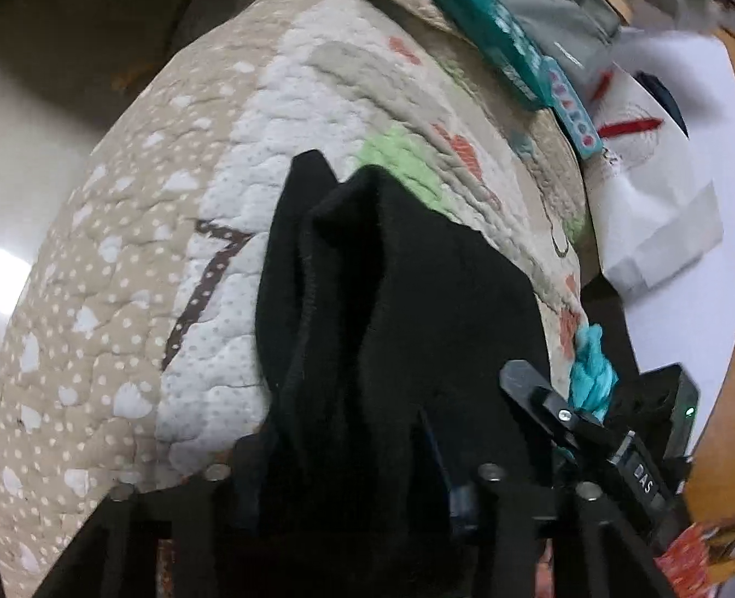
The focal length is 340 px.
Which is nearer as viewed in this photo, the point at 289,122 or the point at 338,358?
the point at 338,358

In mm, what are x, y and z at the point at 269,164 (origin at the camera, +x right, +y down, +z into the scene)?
(-46, -65, 148)

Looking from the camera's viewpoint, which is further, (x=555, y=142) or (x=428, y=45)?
(x=555, y=142)

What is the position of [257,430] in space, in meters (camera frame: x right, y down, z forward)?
(-0.041, 0.049, 0.116)

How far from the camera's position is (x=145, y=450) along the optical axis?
0.300 ft

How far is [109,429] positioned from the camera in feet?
0.288

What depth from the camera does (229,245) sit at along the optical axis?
0.129m

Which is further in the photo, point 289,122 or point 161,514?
point 289,122

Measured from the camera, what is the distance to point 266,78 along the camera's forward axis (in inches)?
6.31

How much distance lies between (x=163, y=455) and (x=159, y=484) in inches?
0.46

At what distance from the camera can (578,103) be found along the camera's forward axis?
466 millimetres

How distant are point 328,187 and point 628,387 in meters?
0.273

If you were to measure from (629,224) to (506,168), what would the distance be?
0.357 meters

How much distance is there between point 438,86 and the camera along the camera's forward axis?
29.7cm

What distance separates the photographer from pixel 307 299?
0.122m

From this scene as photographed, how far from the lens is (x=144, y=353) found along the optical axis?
0.103 m

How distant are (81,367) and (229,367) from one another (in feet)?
0.202
